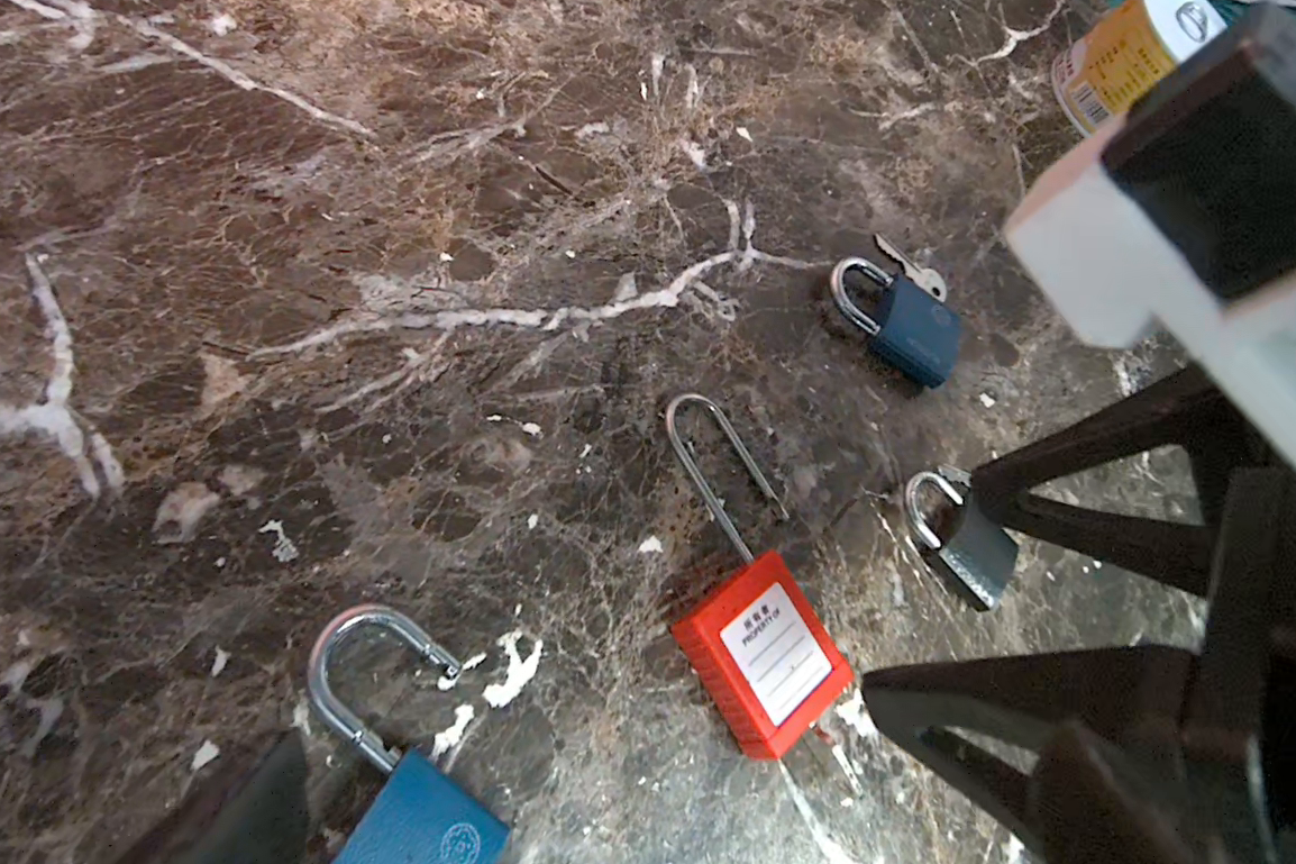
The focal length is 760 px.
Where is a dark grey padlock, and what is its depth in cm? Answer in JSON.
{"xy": [979, 557], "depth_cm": 29.1}
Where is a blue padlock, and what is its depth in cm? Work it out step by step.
Location: (912, 327)
Endpoints: (831, 277), (956, 357)
Size in pixels = √((956 − 831)² + (357 − 277)²) = 148 px
Actual size ≈ 6.2 cm
Distance from the camera = focal length × actual size ÷ size in pixels = 760 × 6.2 ÷ 148 = 31.8 cm
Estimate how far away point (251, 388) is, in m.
0.227
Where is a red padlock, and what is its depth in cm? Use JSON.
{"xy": [769, 664], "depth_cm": 23.4}
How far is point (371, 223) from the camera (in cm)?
26.1
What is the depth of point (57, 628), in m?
0.189
